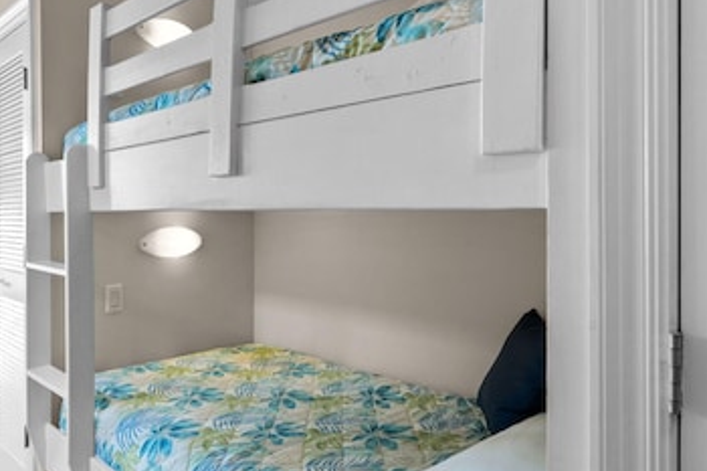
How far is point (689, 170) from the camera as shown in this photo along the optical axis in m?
0.77

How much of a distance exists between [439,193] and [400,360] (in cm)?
173

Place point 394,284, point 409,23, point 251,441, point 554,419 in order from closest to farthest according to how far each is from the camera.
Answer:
point 554,419
point 409,23
point 251,441
point 394,284

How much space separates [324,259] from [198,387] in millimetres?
893

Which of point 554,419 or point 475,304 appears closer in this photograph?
point 554,419

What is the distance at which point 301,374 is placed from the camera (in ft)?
8.28

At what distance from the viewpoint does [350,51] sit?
1.13 meters

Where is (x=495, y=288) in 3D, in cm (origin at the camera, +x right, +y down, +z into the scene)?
(53, 20, 225)

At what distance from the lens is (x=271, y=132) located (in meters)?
1.24

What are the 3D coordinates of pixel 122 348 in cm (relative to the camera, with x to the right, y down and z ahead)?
(-103, 50, 253)

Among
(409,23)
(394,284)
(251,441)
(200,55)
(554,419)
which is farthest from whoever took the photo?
(394,284)

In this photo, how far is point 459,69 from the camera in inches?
36.1

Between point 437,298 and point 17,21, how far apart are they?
7.16 feet

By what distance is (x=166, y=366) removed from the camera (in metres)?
2.54

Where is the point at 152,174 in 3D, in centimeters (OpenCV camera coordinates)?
(-57, -17, 162)

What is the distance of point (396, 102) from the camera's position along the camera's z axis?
3.30ft

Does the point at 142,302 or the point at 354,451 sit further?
the point at 142,302

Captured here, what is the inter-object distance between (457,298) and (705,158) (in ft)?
5.41

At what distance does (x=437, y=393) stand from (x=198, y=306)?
50.3 inches

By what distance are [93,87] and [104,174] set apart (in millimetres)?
286

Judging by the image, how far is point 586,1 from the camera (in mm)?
785

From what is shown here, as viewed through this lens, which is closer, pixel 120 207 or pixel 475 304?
pixel 120 207

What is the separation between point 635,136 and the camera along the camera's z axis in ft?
2.58
